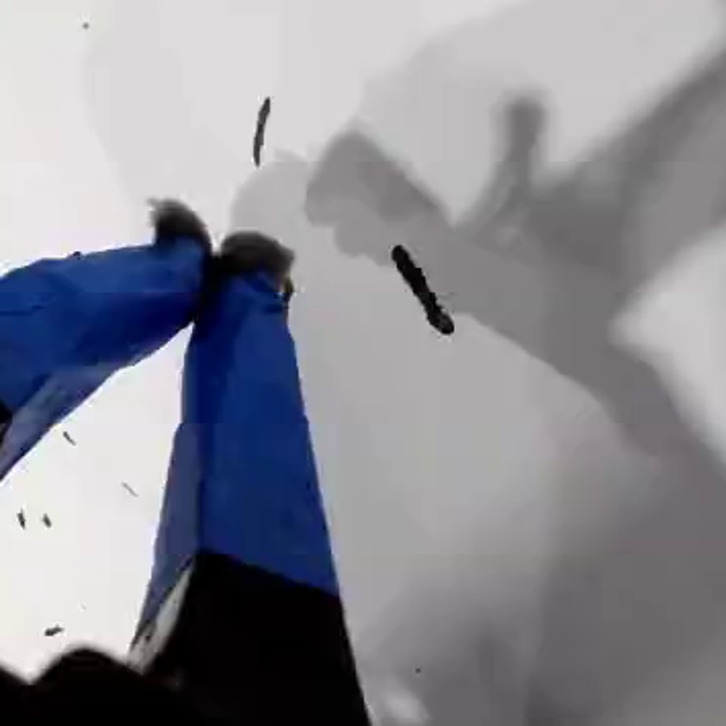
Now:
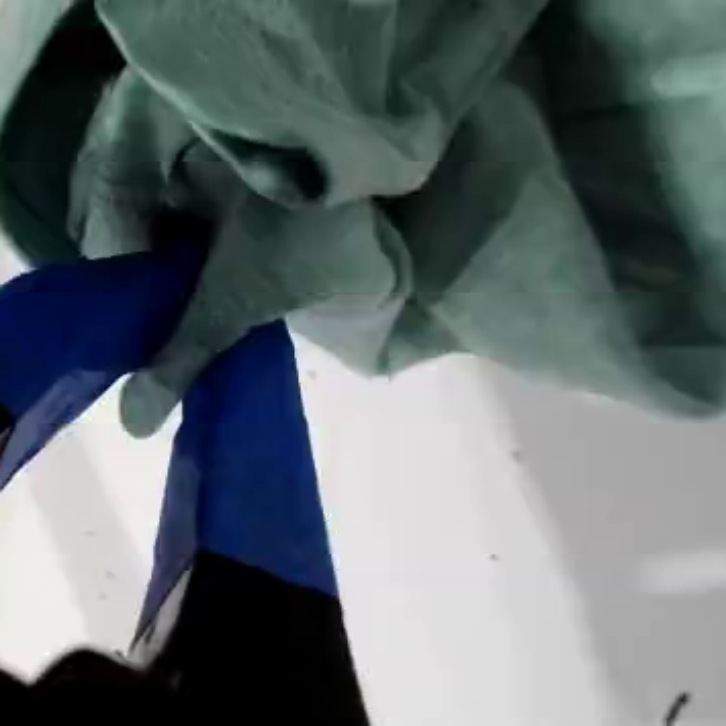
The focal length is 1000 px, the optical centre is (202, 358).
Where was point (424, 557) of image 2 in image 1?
[17, 105]
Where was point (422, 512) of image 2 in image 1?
[7, 39]
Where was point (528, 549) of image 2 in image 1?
[102, 37]
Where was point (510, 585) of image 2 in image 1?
[92, 103]
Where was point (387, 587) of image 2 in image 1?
out of view
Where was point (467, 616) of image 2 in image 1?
[60, 171]
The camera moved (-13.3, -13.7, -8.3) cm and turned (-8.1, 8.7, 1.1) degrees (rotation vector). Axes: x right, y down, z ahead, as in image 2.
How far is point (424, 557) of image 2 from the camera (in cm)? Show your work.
In image 1: (17, 105)
Lens distortion: small
Without the rotation = (17, 105) rotated by (8.1, -8.7, -1.1) degrees = (-166, -61)
Shift in y = -61 - 557 = -618 px
Pixels from centre = -61 - 358 = -419 px
Depth = (focal length * move down - pixels from centre * move ahead) / shift = (1000 * (-13.7) - (-419) * (-8.3)) / (-618) = (-13700 - 3477.7) / (-618) = -17177.7 / (-618) = 27.8 cm
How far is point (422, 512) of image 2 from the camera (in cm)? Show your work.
In image 1: (7, 39)
Lens distortion: small
Without the rotation = (7, 39) rotated by (8.1, -8.7, -1.1) degrees = (-182, -138)
Shift in y = -138 - 512 = -650 px
Pixels from centre = -138 - 358 = -496 px
Depth = (focal length * move down - pixels from centre * move ahead) / shift = (1000 * (-13.7) - (-496) * (-8.3)) / (-650) = (-13700 - 4116.8) / (-650) = -17816.8 / (-650) = 27.4 cm
